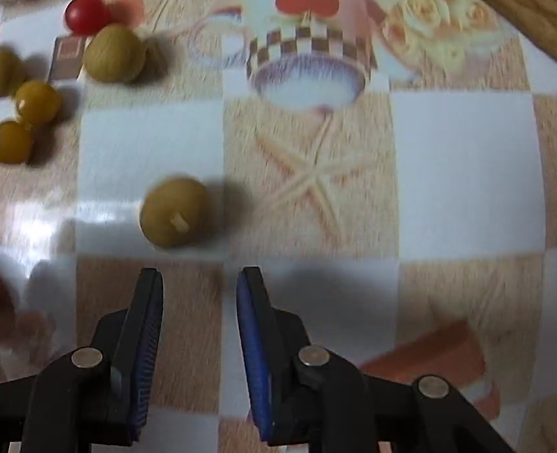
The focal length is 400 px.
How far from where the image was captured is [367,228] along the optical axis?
146 millimetres

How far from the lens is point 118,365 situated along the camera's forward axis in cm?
7.3

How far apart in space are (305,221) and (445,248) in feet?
0.179

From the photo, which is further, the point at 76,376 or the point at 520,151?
the point at 520,151

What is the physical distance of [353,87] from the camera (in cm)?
14.7

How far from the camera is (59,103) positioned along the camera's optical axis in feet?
0.504

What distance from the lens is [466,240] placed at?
5.59 inches

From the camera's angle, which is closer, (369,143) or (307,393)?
(307,393)

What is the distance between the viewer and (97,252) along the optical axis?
0.513 feet

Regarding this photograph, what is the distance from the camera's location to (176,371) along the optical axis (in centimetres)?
15.2

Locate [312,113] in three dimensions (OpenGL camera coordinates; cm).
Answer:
(1.4, 4.2, -14.8)

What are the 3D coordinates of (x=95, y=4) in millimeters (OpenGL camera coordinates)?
(-77, 96, -141)

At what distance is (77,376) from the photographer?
67 millimetres

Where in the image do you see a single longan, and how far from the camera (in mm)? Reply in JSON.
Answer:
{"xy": [175, 218], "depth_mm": 128}

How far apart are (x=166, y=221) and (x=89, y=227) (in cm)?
5.1

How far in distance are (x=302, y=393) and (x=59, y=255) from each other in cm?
13.1

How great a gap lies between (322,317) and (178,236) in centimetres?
6.1
